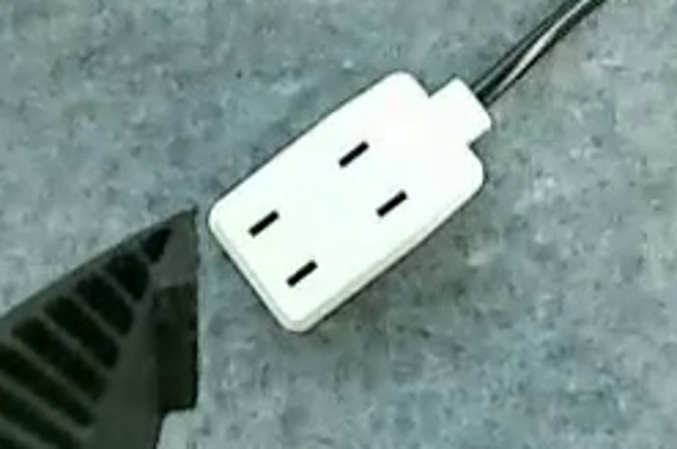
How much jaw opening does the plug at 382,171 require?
2.9 cm
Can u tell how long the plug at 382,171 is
5.6 cm
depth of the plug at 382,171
23.4 cm
